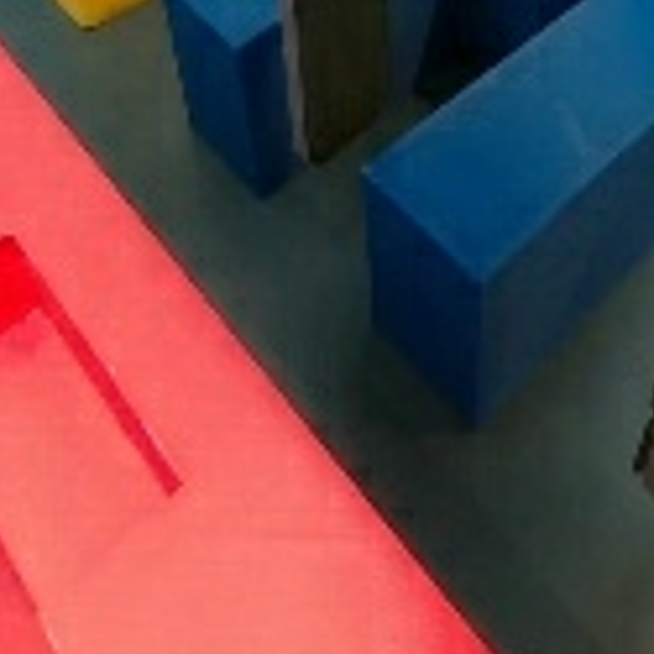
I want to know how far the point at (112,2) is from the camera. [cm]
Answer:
The depth is 24.0 centimetres.
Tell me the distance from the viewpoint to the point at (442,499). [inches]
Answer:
Approximately 5.8 inches.
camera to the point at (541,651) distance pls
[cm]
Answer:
About 12.9 centimetres.
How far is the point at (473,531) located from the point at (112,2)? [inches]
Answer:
About 6.2 inches.
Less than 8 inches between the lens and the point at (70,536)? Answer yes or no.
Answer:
yes
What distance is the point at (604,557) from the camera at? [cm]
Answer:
It's roughly 13.7 centimetres from the lens.
